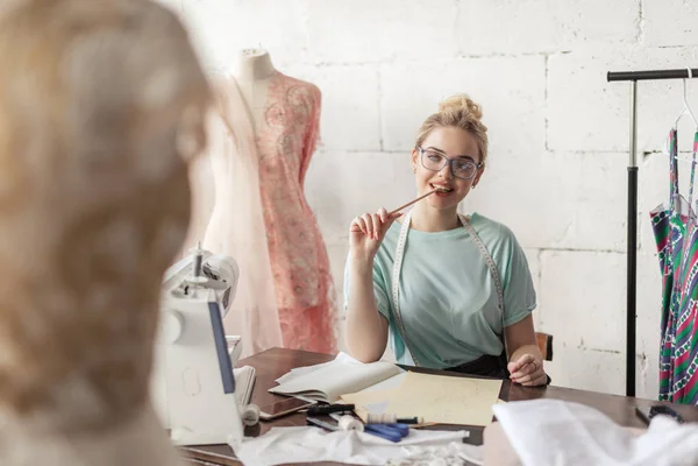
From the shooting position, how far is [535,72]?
8.61ft

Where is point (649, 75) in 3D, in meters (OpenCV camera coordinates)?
(0.78, -0.41, 2.02)

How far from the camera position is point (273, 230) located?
2.53 meters

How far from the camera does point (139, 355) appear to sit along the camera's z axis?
1.44 feet

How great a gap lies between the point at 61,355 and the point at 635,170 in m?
1.96

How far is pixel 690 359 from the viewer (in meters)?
1.90

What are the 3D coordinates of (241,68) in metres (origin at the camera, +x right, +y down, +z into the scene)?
(-0.35, -0.53, 2.52)

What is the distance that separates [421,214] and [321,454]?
950mm

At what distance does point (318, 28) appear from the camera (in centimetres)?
300

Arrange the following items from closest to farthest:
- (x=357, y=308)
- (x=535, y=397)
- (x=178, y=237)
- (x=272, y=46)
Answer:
(x=178, y=237), (x=535, y=397), (x=357, y=308), (x=272, y=46)

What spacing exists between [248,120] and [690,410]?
1580 mm

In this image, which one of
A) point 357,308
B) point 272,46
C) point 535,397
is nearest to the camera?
point 535,397

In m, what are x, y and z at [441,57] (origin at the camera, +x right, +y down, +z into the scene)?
(0.33, -0.62, 2.78)

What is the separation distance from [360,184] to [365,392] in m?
1.49

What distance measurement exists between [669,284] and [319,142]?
124 centimetres

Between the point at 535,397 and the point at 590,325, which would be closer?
the point at 535,397

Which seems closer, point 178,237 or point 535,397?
point 178,237

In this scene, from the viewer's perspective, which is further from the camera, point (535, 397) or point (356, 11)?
point (356, 11)

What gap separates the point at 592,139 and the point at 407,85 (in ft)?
2.27

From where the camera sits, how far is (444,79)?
2779 millimetres

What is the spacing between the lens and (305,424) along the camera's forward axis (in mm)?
1410

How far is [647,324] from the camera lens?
2576mm

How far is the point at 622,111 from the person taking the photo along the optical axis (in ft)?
8.23
